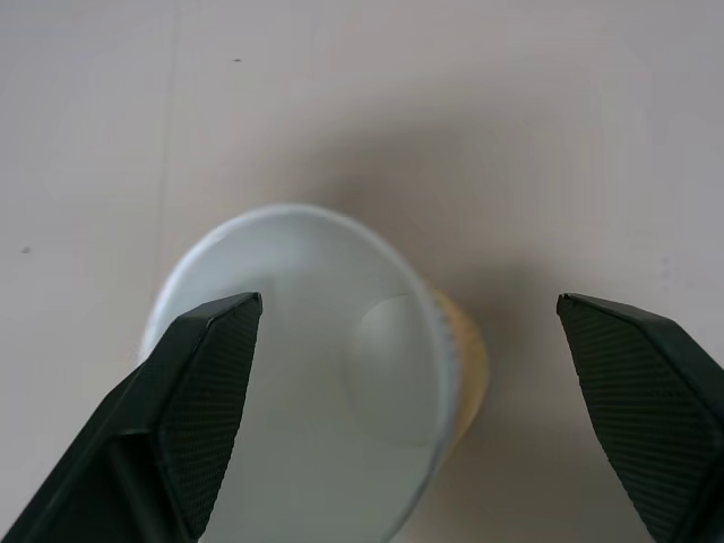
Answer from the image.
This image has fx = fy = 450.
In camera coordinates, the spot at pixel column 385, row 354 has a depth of 14.3 centimetres.
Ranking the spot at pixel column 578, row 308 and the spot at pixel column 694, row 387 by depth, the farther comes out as the spot at pixel column 578, row 308.
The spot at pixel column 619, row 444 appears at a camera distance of 7.9 centimetres.
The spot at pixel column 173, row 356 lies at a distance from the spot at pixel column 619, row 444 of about 7.7 centimetres.
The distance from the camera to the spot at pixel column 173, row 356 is 6.7 centimetres.
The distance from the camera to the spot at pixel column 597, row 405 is 8.6 centimetres.
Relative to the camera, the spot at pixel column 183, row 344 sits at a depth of 7.0 centimetres.
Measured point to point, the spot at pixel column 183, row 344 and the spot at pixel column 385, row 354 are 8.3 centimetres apart.
